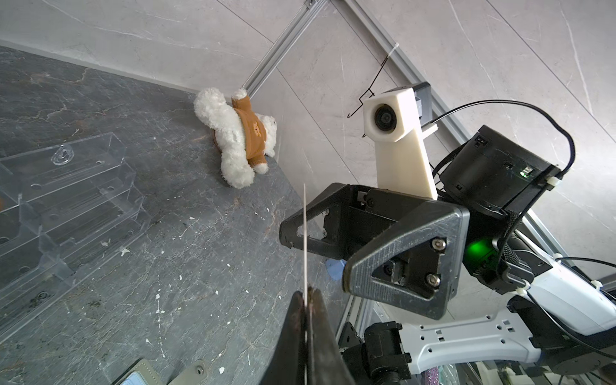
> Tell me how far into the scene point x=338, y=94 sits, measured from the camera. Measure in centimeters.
~70.2 cm
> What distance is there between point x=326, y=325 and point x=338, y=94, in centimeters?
~71.0 cm
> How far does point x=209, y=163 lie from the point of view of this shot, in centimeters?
~51.2 cm
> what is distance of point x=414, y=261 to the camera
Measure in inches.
~5.1 in
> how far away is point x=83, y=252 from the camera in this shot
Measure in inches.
~10.4 in
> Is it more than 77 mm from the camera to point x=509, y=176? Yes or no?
Yes
